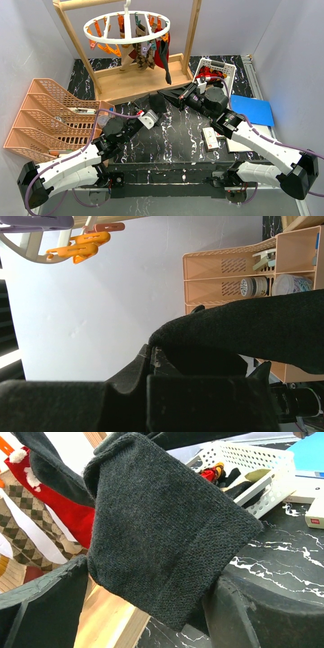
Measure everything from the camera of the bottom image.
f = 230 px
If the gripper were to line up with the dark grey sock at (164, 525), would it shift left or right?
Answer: The side of the gripper that the dark grey sock at (164, 525) is on is the right.
